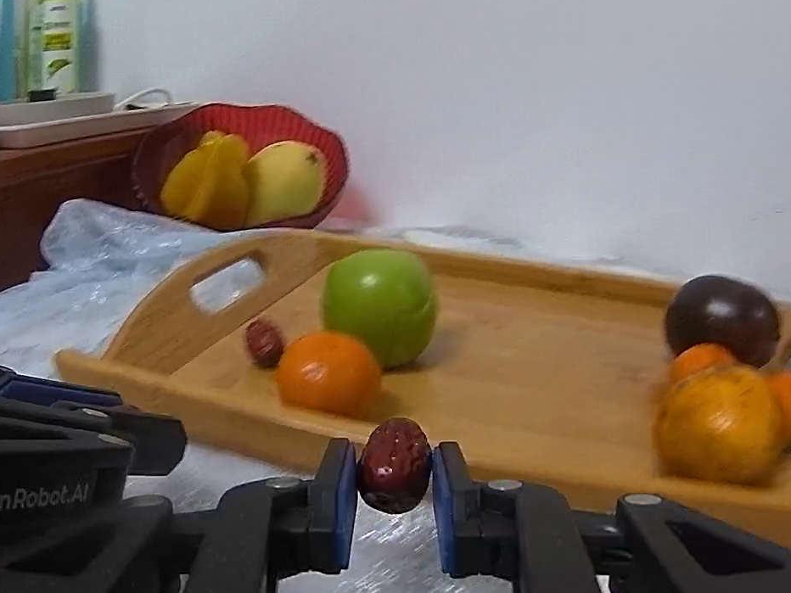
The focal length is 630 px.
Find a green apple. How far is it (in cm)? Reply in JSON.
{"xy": [381, 293], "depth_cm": 29.7}
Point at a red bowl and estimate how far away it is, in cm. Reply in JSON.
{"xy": [263, 125], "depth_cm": 67.7}
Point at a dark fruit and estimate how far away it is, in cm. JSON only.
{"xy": [730, 313], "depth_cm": 28.4}
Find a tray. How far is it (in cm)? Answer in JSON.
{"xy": [541, 370], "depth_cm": 32.1}
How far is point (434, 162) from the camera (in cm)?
70.8
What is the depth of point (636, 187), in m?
0.648
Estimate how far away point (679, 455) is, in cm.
20.9
